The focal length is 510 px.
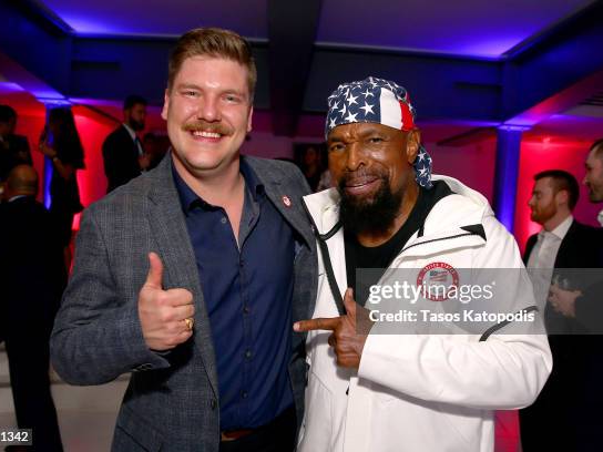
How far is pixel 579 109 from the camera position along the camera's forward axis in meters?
8.67

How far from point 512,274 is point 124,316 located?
1.10 m

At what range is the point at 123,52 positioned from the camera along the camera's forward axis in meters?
7.62

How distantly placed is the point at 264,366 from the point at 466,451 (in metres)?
0.66

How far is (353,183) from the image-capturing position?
71.8 inches

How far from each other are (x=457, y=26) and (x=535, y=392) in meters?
5.95

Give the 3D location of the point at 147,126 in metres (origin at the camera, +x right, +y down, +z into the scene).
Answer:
(-3.65, -2.35, 12.06)

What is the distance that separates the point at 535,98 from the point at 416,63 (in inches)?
73.1

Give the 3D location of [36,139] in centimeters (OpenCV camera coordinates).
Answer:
(-592, -194, 1129)

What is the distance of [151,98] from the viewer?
7759mm

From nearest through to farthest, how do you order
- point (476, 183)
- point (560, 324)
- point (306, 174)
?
point (560, 324) < point (306, 174) < point (476, 183)

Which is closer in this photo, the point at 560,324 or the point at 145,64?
the point at 560,324

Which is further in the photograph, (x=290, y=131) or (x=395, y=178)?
(x=290, y=131)

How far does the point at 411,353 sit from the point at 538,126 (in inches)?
394

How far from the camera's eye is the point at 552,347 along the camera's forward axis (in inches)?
138

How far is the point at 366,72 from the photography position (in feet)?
25.5

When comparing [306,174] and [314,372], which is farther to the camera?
[306,174]

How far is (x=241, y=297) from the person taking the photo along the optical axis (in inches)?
62.0

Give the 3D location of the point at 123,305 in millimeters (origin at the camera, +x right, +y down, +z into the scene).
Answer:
(-497, 221, 1419)

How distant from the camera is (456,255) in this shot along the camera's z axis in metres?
1.56

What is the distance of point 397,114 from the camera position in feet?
5.98

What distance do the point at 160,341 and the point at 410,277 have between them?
30.0 inches

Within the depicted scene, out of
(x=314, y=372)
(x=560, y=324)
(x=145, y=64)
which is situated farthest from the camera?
(x=145, y=64)
